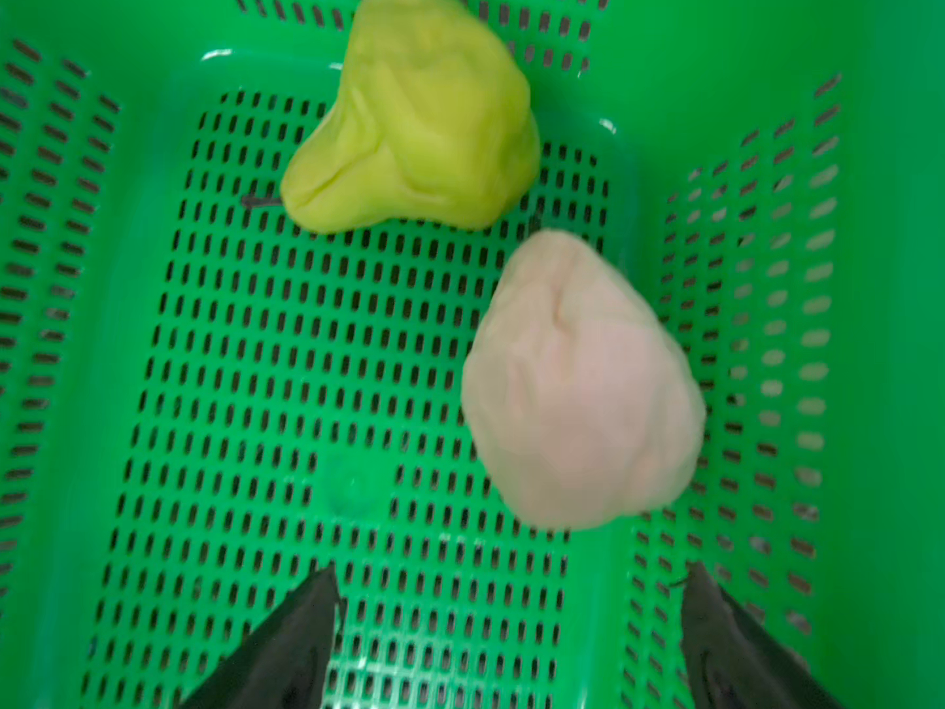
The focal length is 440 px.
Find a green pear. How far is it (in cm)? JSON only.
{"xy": [422, 115], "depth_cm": 12.6}
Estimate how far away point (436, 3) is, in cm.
13.1
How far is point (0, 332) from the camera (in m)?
0.137
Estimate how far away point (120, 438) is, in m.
0.163
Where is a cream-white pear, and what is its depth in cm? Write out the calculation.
Pixel: (577, 380)
Endpoints: (471, 433), (668, 335)
Apparent size = sqrt((668 - 471)^2 + (433 - 335)^2) = 220 px
Real size: about 6.1 cm
Distance = focal length * real size / apparent size = 440 * 6.1 / 220 = 12.2 cm
